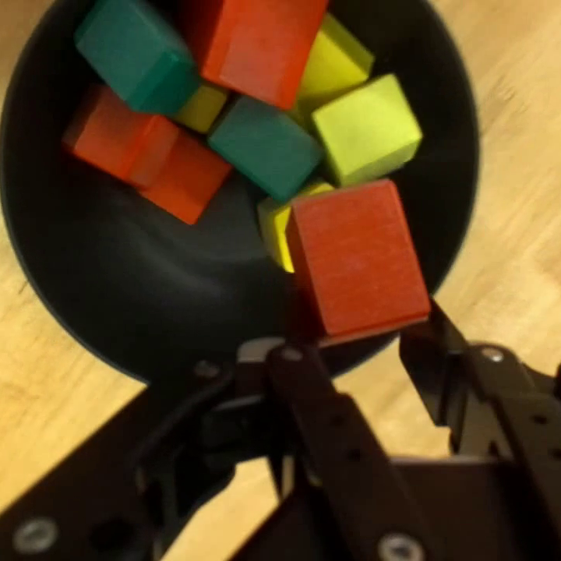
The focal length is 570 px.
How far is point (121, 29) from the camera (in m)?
0.191
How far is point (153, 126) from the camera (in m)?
0.213
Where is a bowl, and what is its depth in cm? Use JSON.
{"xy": [136, 297], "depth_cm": 25.3}
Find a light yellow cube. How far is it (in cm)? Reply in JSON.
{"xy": [370, 128], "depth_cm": 21.8}
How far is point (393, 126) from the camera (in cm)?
21.8
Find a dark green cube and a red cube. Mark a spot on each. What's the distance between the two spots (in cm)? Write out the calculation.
Dark green cube: pixel (267, 143), depth ≈ 22.1 cm
Red cube: pixel (260, 47), depth ≈ 19.9 cm
Gap across the image ≈ 2.8 cm
Depth gap = 22.1 - 19.9 = 2.2 cm
Total distance = sqrt(gap across the image^2 + depth gap^2) = sqrt(2.8^2 + 2.2^2) = 3.6 cm
